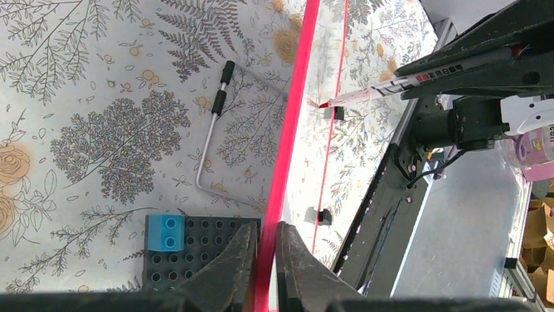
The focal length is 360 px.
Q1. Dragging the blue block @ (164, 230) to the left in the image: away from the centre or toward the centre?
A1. Away from the centre

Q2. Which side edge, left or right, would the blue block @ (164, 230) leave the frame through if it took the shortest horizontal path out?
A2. Left

